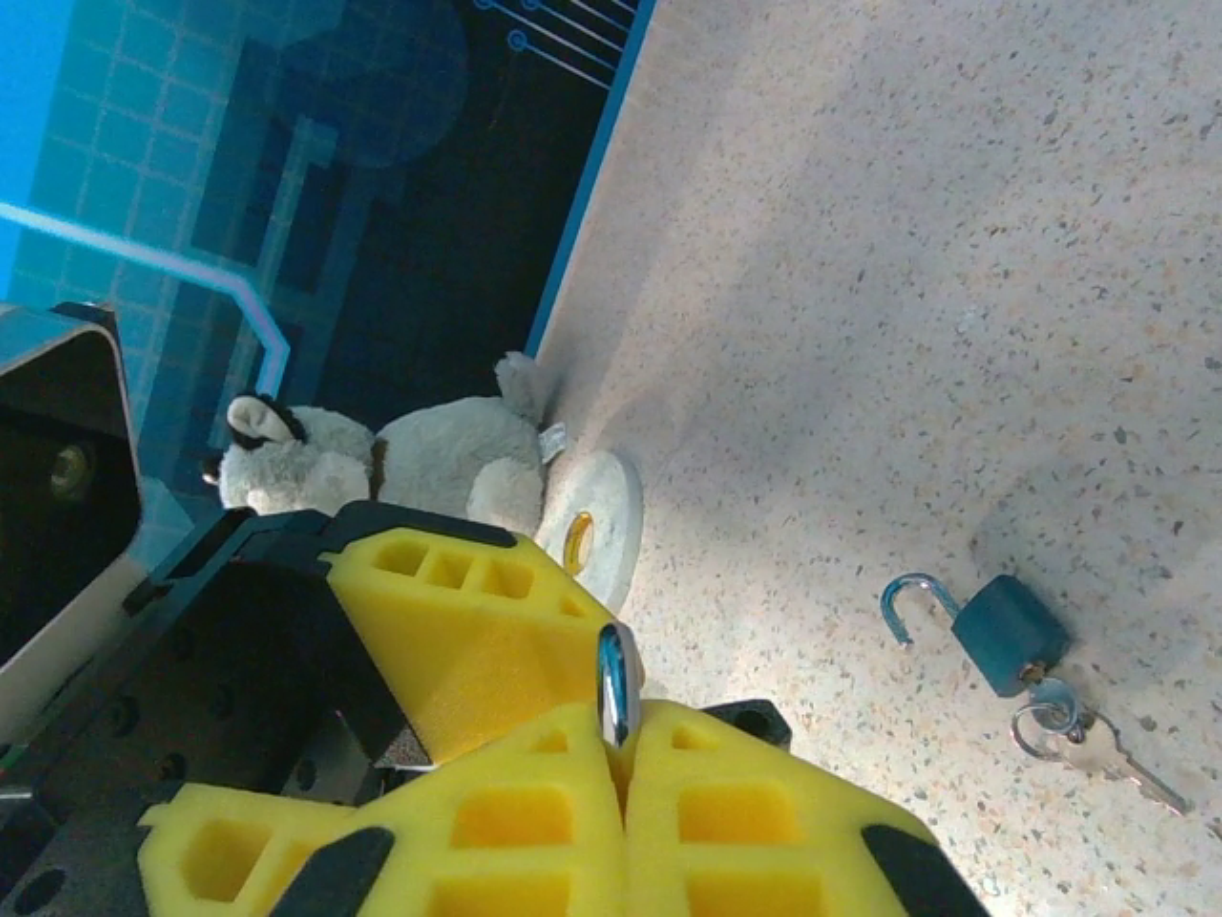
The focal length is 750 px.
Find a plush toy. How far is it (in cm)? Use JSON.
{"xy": [464, 459], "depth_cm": 54.2}
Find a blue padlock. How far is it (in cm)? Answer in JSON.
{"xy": [1007, 631], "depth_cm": 20.3}
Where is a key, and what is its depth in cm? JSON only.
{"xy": [1096, 755], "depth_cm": 18.4}
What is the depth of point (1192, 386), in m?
0.19
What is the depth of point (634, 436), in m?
0.46
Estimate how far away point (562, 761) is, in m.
0.07
